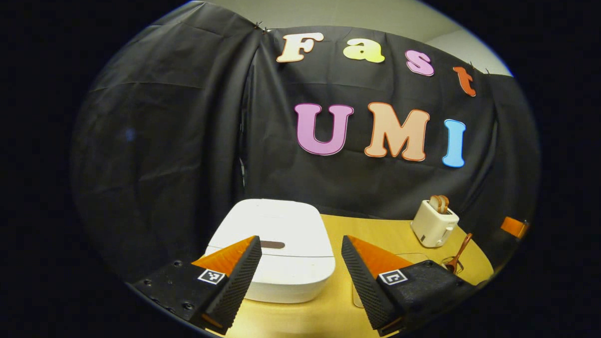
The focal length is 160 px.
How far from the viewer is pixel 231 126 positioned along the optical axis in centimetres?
72.4

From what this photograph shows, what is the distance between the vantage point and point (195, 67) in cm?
42.1

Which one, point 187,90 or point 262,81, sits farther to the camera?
point 262,81

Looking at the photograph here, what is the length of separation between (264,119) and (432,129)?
876mm

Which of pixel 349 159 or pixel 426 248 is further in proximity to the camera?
pixel 349 159

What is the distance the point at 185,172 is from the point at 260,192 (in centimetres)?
43.5

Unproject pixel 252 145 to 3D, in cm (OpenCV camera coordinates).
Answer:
(-25.4, -14.1, 80.4)

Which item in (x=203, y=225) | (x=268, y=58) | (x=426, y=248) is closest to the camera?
(x=426, y=248)

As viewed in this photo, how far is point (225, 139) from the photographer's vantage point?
2.335 ft

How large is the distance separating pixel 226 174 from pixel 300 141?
1.397ft

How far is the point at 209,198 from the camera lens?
2.252 feet

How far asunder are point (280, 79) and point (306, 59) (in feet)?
0.67

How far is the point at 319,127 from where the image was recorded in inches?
30.10

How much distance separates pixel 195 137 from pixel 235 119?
264mm

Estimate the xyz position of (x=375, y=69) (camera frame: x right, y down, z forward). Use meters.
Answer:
(0.380, -0.583, 0.598)

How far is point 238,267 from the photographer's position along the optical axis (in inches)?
3.24

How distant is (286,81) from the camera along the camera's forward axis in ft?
2.54

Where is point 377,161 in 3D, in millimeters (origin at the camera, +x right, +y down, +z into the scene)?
(370, -44, 702)

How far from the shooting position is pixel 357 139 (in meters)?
0.71

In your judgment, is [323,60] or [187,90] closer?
[187,90]

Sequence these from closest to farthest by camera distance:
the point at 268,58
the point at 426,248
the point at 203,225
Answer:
the point at 426,248, the point at 203,225, the point at 268,58

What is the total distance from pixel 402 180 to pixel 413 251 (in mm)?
394

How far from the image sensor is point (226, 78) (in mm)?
630
